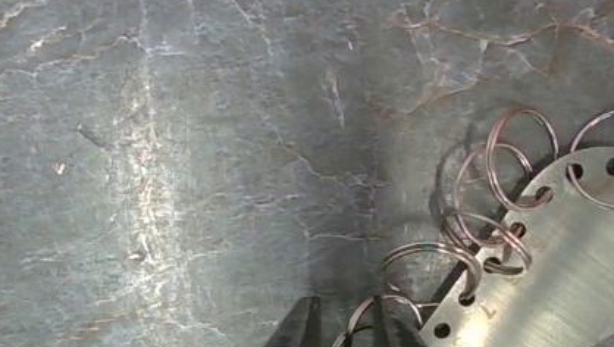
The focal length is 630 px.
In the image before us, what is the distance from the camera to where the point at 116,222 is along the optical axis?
0.500 ft

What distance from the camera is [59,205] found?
152 mm

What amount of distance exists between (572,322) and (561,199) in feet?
0.105

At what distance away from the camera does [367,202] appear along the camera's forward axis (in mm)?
149

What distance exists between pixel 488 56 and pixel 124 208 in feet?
0.298

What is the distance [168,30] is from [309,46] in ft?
0.102

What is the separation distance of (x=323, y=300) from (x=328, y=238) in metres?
0.016

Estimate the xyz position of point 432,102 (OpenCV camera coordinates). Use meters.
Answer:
(0.029, -0.016, 0.145)

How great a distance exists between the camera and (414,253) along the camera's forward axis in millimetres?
151

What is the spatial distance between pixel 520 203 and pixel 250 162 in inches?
2.54

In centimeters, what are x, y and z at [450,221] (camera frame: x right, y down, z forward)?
(3.4, 1.2, 14.9)

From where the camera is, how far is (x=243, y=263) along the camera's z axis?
0.153 metres

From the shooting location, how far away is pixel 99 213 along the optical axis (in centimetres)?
15.2

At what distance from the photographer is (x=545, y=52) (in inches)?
5.62

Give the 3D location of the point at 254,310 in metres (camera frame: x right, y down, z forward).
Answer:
(-0.013, 0.034, 0.154)

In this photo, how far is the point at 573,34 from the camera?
142 millimetres

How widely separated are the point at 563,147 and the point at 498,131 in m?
0.016

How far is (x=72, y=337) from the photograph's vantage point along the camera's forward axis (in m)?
0.157
